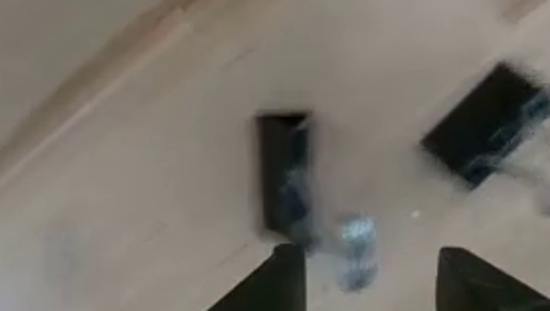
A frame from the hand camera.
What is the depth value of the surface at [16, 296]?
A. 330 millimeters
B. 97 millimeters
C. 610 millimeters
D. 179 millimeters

D.

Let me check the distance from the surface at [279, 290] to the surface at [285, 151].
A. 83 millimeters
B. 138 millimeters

A.

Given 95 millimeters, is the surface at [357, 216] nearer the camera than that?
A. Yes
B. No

B.

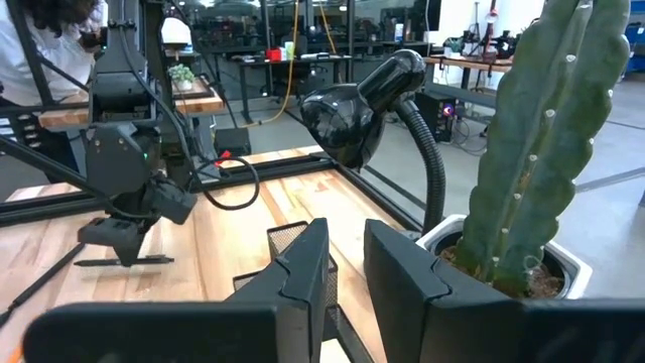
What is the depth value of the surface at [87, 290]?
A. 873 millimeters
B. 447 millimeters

B.

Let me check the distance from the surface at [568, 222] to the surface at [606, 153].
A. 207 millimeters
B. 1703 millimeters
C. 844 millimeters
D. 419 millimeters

B.

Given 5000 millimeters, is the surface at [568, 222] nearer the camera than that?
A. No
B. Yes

B.

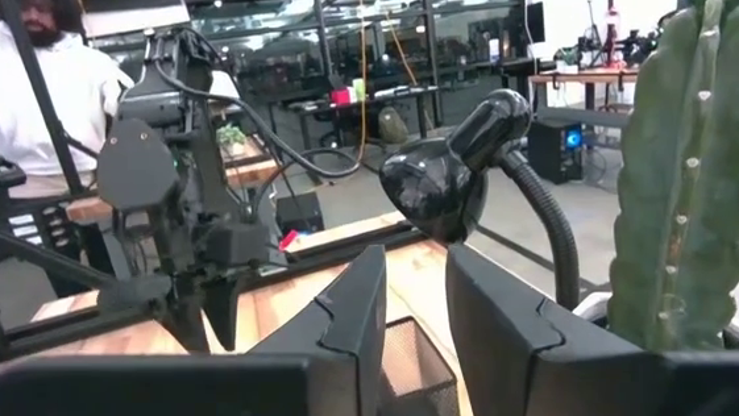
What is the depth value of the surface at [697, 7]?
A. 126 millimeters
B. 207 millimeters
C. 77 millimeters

B.

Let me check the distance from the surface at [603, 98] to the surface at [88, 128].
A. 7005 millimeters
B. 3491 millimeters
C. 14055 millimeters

B.

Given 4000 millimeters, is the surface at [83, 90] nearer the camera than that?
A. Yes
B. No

A.

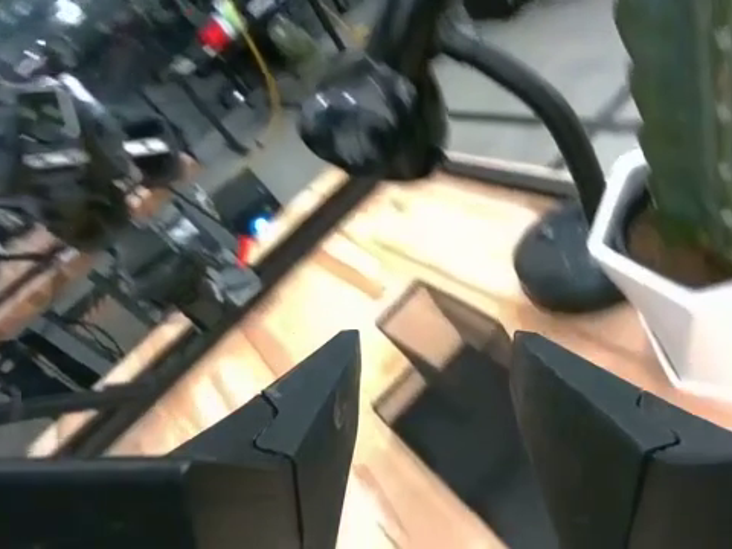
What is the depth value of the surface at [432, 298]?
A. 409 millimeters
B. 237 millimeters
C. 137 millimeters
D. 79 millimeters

A.

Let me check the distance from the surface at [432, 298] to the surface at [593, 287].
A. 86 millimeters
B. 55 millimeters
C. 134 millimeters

C.

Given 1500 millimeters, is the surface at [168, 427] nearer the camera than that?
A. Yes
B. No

A.

